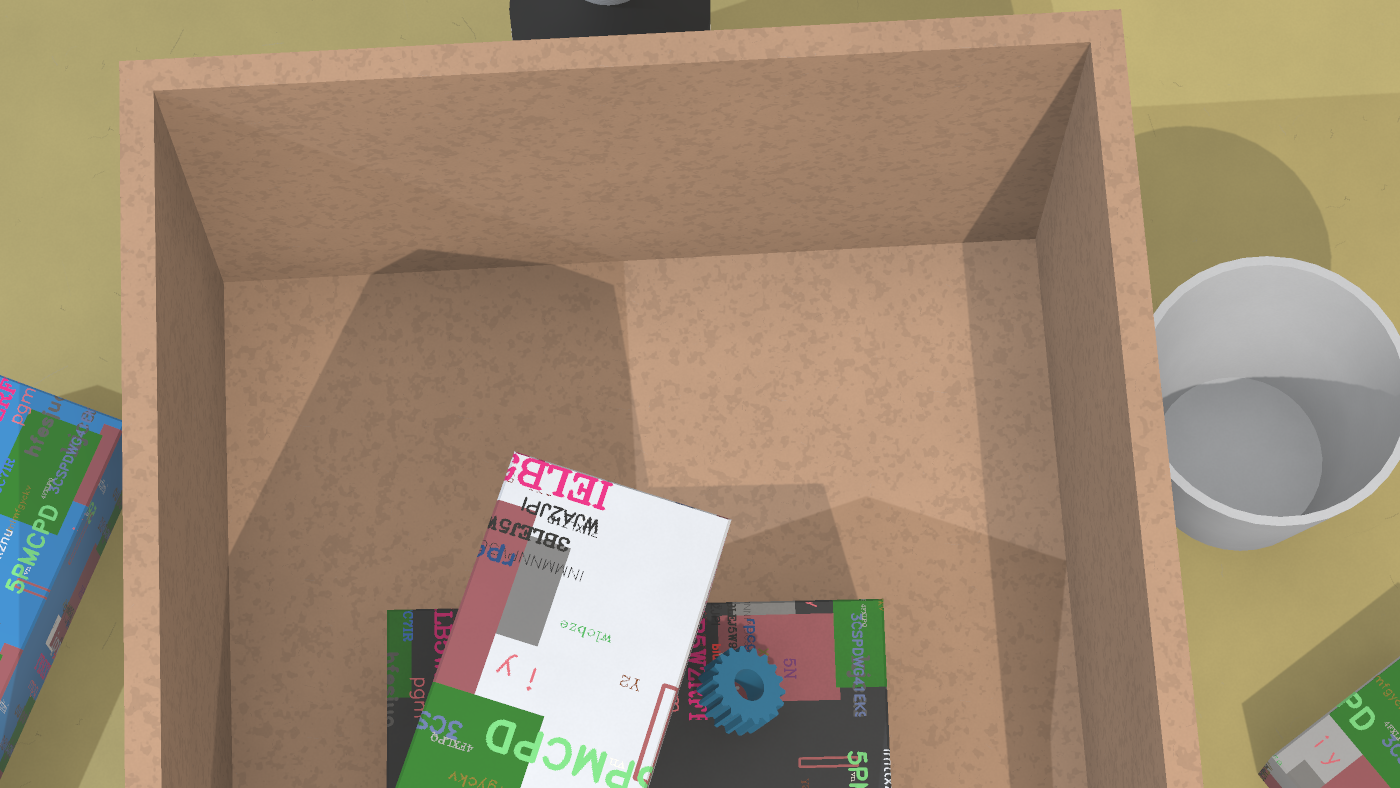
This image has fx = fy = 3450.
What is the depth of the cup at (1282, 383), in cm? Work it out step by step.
Actual size ≈ 9.2 cm
Edge pixels: (1269, 256), (1298, 532)
Size in pixels = √((1298 − 1269)² + (532 − 256)²) = 278 px
Distance from the camera = focal length × actual size ÷ size in pixels = 3450 × 9.2 ÷ 278 = 114.2 cm
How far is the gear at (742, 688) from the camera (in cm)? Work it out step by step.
Actual size ≈ 2.8 cm
Edge pixels: (705, 715), (775, 665)
Size in pixels = √((775 − 705)² + (715 − 665)²) = 86 px
Distance from the camera = focal length × actual size ÷ size in pixels = 3450 × 2.8 ÷ 86 = 112.3 cm
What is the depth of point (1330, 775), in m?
1.107
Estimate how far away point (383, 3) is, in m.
1.221
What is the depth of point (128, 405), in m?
0.995
